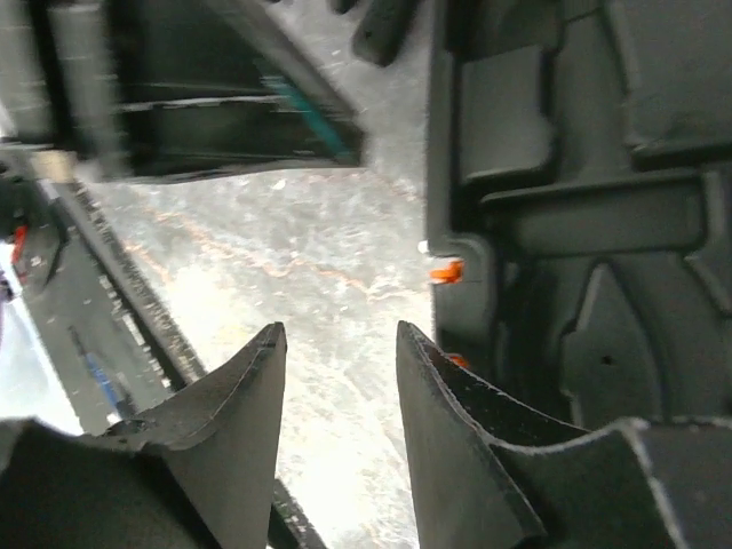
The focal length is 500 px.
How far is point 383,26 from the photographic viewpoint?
21.4 cm

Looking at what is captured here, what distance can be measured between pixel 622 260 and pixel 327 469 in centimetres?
16.8

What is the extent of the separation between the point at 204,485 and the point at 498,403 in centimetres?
5.1

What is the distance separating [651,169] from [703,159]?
12mm

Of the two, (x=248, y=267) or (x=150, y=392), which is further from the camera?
(x=150, y=392)

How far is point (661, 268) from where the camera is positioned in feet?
0.467

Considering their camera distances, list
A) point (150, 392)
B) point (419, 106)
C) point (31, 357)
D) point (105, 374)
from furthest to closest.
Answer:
point (31, 357), point (105, 374), point (150, 392), point (419, 106)

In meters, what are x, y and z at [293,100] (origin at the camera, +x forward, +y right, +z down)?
(0.154, -0.023, -0.055)

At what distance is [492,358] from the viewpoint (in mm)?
152

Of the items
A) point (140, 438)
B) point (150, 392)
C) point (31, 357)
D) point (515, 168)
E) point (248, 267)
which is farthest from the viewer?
point (31, 357)

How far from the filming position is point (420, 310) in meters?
0.216

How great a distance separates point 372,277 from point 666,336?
0.124 m

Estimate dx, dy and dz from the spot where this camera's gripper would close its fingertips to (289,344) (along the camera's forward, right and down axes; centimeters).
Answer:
(11.2, -3.3, 2.0)

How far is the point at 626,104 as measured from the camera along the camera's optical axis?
0.138 meters

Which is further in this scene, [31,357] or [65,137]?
[31,357]

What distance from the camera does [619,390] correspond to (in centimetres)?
14.1

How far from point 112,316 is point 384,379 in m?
0.251

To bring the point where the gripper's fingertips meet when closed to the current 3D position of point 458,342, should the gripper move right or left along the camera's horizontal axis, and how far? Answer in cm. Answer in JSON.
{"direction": "right", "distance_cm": 3.6}

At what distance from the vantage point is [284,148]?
0.534 feet

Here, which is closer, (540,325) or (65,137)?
(65,137)

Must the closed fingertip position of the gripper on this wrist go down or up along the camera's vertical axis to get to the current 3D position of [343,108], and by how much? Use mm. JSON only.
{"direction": "up", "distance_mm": 72}

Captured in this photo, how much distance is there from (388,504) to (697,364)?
0.143 meters

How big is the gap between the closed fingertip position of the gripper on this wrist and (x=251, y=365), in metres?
0.047

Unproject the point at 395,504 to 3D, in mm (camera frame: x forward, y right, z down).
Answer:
(220, 13, 103)

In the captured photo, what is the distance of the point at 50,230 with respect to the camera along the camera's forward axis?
0.430 meters

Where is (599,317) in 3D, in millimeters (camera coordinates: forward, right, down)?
(149, 69, 13)

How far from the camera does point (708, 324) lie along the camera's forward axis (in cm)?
13.0
